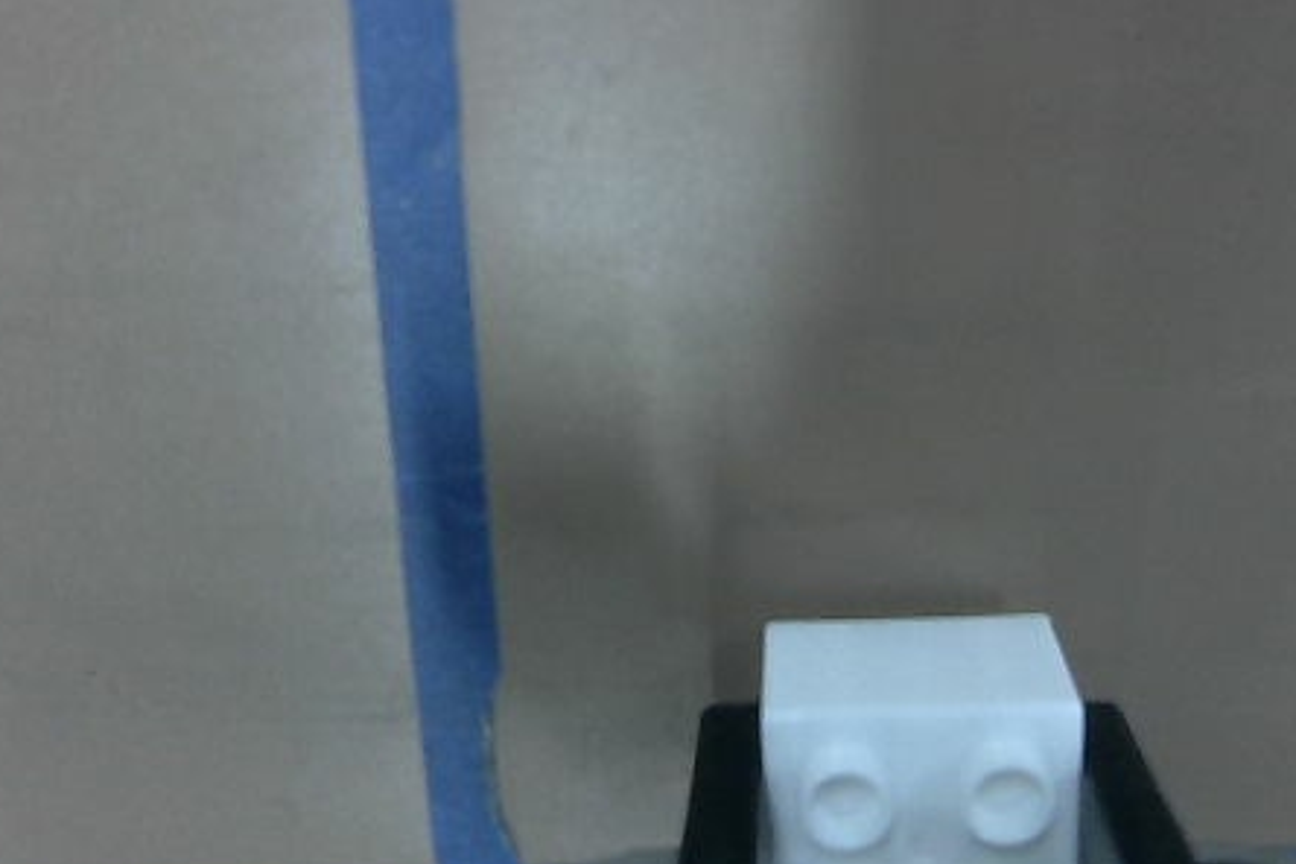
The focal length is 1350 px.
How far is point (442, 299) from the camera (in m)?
0.15
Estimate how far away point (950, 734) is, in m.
0.13
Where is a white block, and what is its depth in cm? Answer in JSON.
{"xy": [923, 737], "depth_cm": 13.3}
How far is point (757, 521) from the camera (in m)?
0.15
